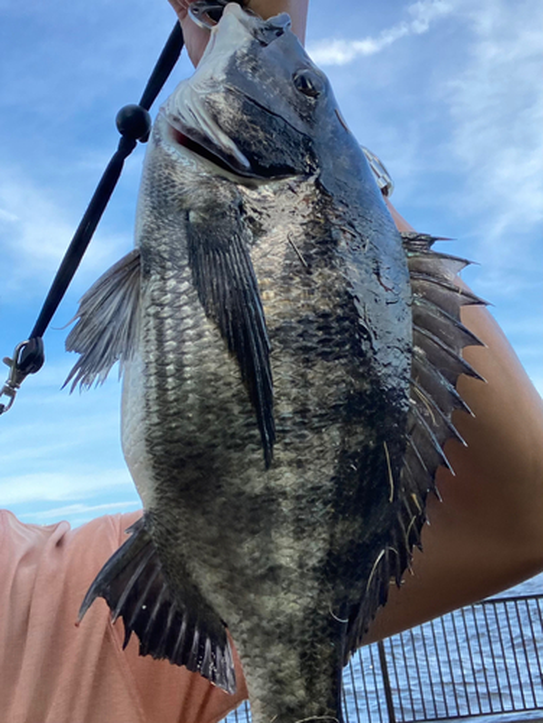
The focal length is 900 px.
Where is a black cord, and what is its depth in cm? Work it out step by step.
Position in the image: (107, 182)
Edges: (23, 362), (179, 26)
Span in pixels = sqrt((179 - 23)**2 + (362 - 26)**2) = 370 px
Actual span ~ 18.5 cm
Distance from the camera = focal length * actual span / span in pixels = 900 * 18.5 / 370 = 45.0 cm
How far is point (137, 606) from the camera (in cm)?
26.5
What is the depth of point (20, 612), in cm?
34.9
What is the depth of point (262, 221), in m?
0.277
